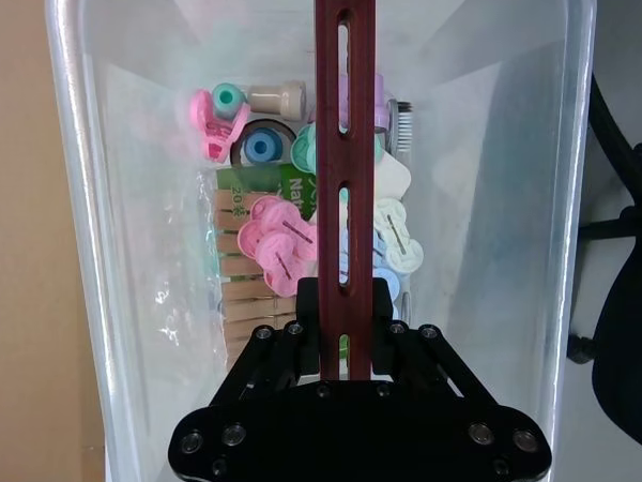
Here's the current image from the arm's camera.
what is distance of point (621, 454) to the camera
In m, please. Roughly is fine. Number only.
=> 1.14
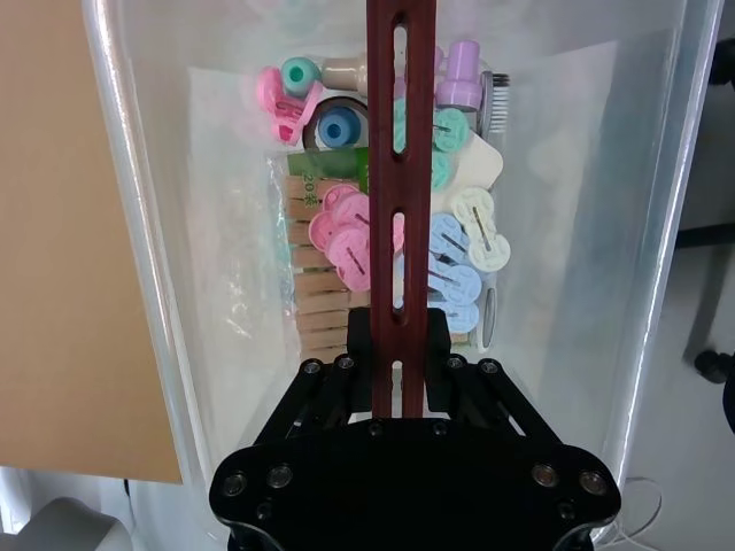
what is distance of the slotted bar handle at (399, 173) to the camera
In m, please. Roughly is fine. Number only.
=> 0.15
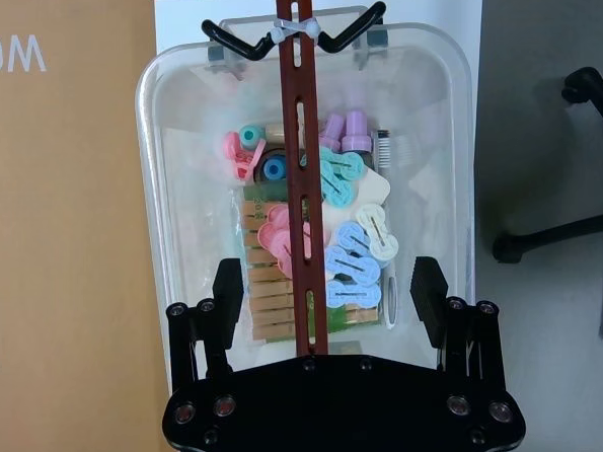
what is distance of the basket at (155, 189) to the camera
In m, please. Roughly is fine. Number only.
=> 0.25
